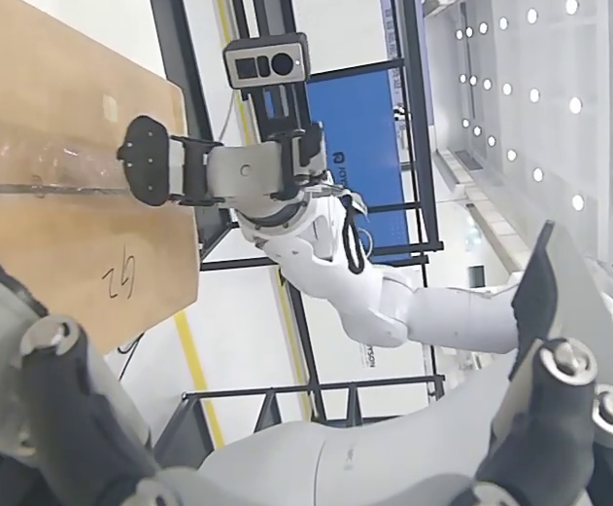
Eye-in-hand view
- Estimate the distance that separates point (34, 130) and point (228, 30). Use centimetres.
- roughly 314.3 cm
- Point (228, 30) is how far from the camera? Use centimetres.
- roughly 304.8 cm
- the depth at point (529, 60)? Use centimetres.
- roughly 562.9 cm
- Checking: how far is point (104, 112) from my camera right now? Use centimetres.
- roughly 35.2 cm
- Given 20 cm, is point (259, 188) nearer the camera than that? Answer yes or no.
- no
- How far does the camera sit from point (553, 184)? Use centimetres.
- roughly 565.1 cm
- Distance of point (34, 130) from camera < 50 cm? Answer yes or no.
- yes
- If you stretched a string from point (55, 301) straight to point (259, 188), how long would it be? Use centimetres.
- roughly 15.0 cm
